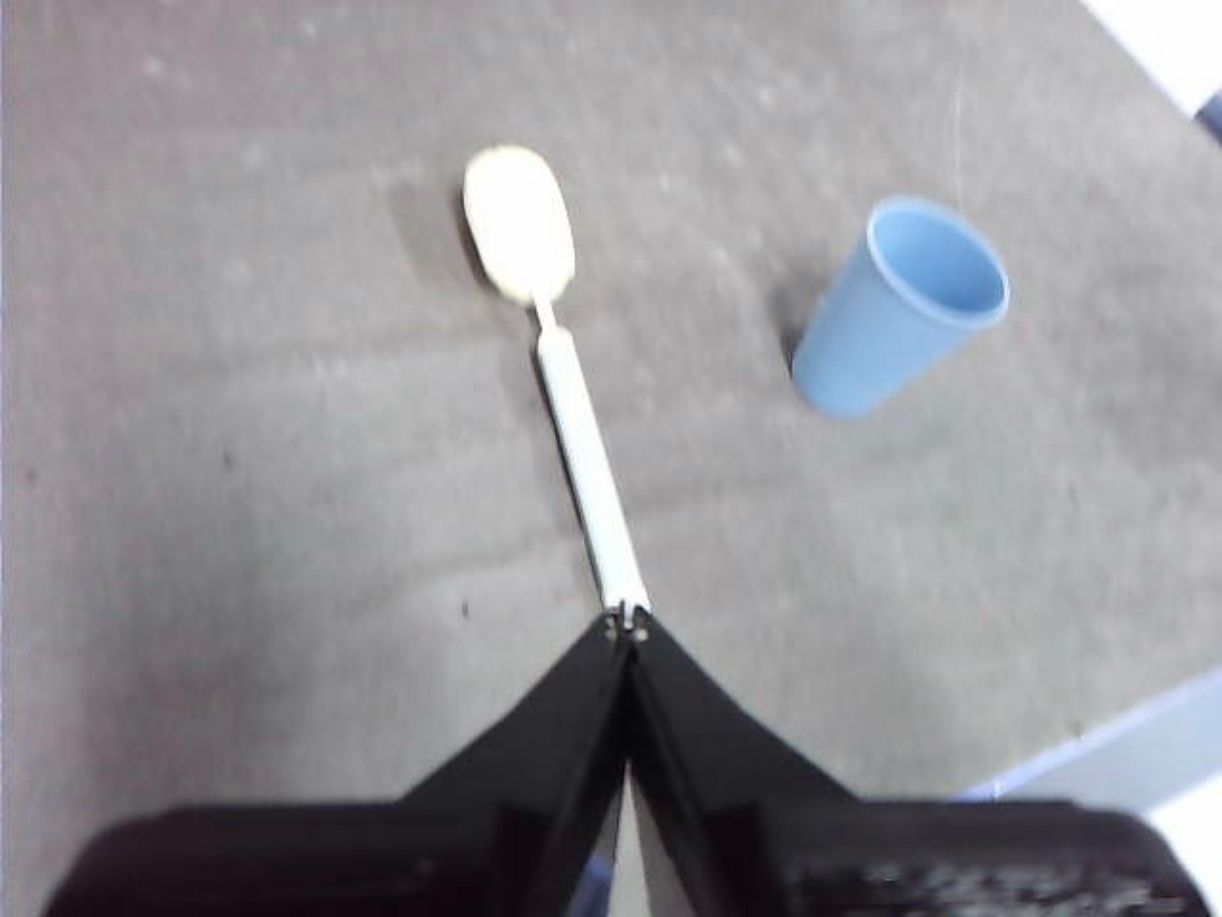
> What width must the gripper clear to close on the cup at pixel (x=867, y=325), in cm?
Best guess: 7.1 cm.
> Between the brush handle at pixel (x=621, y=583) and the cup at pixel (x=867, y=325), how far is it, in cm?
About 18.7 cm apart.
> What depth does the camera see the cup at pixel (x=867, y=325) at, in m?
Approximately 0.452 m.
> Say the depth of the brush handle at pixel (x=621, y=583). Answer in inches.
Depth: 15.9 in.
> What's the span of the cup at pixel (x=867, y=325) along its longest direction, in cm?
Roughly 12.4 cm.
